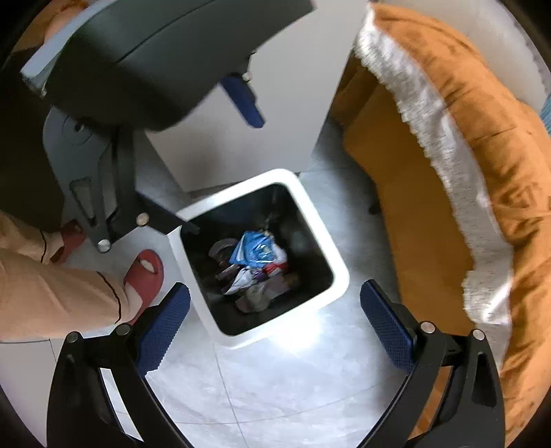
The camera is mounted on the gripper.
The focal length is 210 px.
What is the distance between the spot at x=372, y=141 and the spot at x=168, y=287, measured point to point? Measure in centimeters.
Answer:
64 centimeters
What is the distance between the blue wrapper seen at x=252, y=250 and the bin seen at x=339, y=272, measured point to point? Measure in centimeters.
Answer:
20 centimeters
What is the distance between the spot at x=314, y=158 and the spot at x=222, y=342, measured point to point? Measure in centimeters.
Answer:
59 centimeters
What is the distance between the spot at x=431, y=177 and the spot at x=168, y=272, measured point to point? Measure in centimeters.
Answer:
65 centimeters
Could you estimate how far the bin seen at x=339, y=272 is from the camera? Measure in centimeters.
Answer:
27 centimeters
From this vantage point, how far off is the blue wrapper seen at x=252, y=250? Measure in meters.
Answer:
0.42 meters
